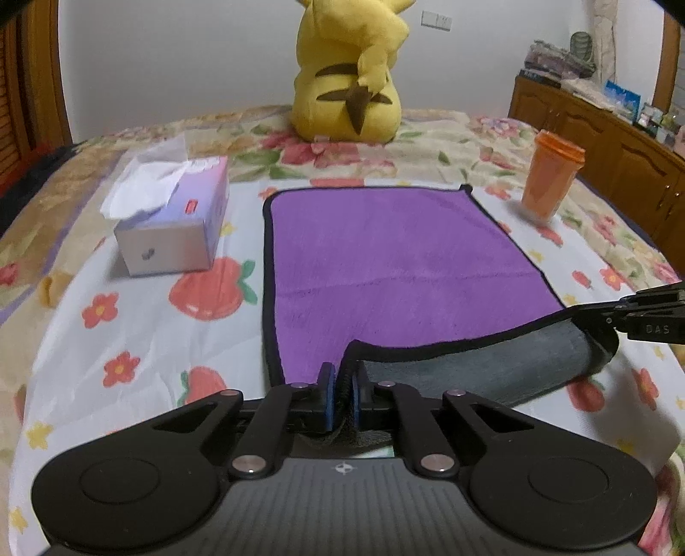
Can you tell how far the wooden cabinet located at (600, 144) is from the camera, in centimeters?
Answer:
around 99.0 cm
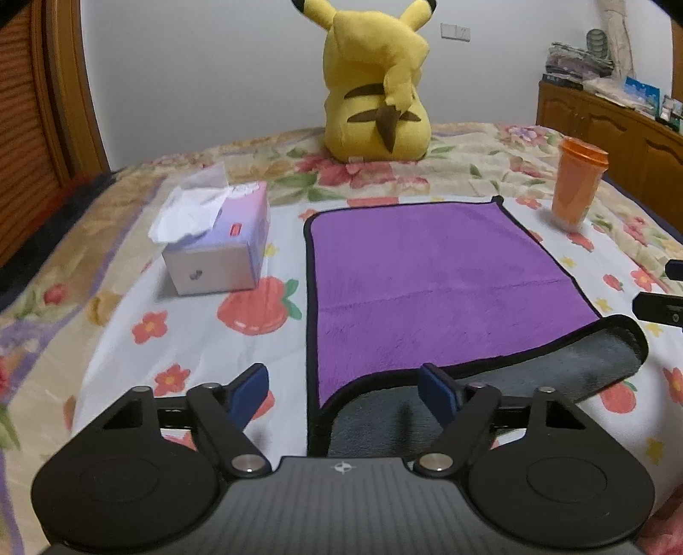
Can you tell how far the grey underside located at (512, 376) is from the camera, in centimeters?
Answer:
around 20.1 cm
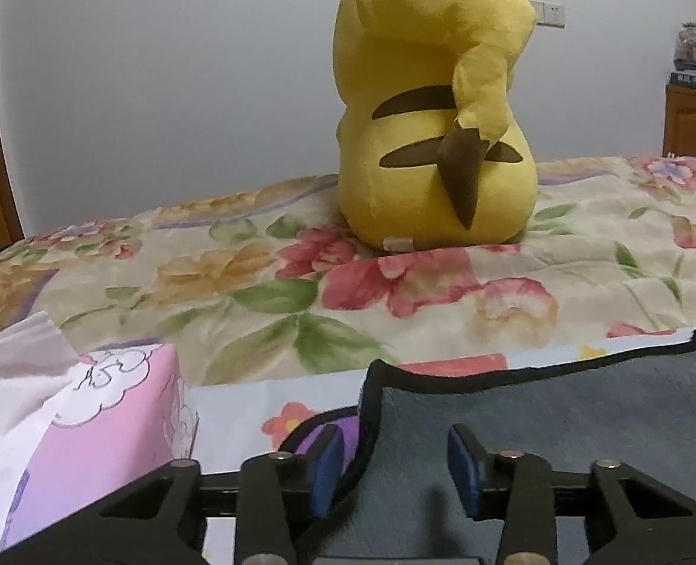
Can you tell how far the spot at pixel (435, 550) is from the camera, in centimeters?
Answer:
around 14.1 cm
